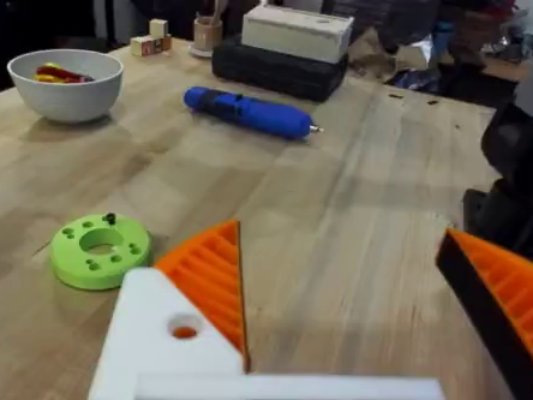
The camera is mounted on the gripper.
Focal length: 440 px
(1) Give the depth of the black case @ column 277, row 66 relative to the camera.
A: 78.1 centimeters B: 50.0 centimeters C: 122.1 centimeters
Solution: A: 78.1 centimeters
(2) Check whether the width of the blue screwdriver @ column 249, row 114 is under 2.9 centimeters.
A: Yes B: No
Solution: B: No
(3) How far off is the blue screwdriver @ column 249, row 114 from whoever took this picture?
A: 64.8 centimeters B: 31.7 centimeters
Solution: A: 64.8 centimeters
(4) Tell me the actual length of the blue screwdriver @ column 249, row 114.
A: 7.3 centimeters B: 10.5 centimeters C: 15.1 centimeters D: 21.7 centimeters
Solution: D: 21.7 centimeters
